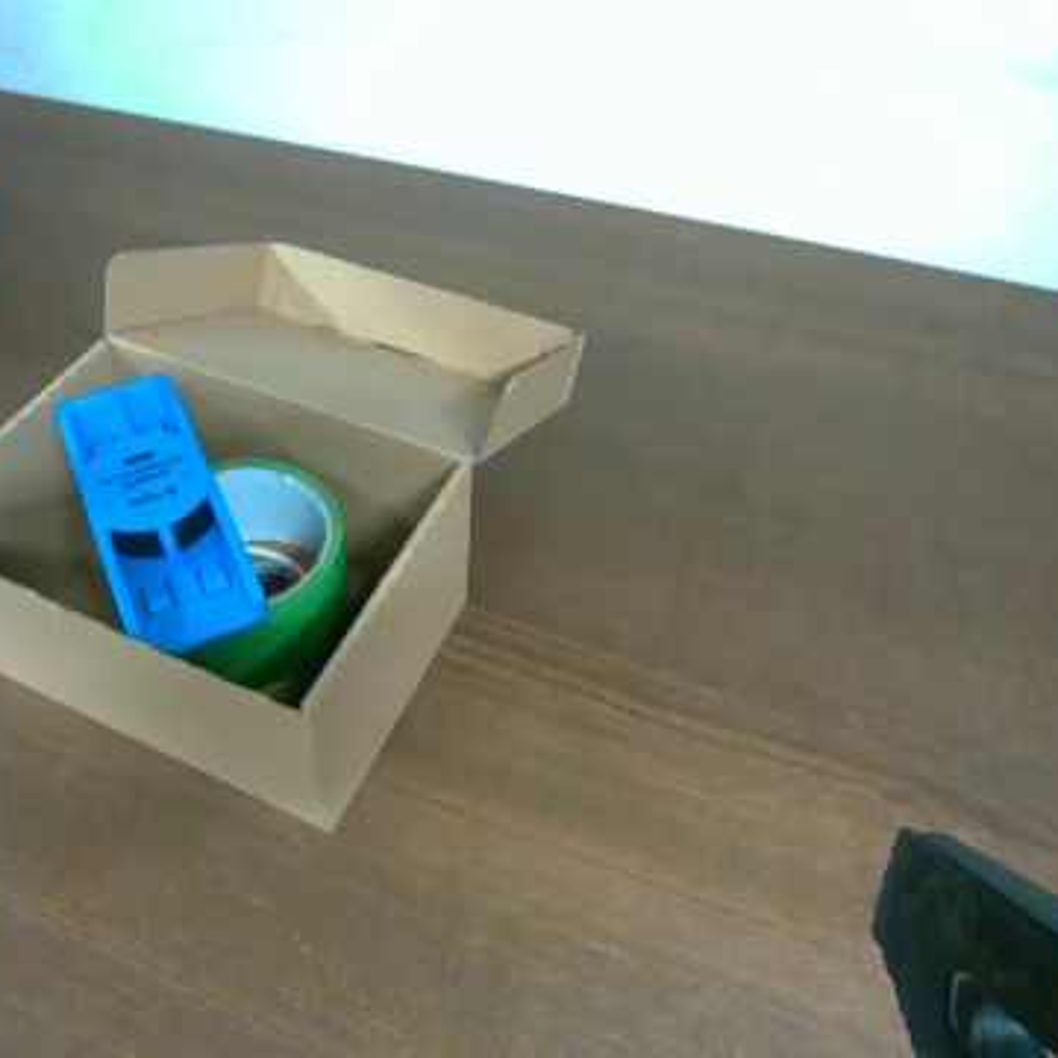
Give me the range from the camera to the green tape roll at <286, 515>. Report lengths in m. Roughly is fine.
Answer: 0.43 m
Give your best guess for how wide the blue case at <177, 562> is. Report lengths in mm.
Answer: 50 mm
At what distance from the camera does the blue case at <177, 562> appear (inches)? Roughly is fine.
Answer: 15 in
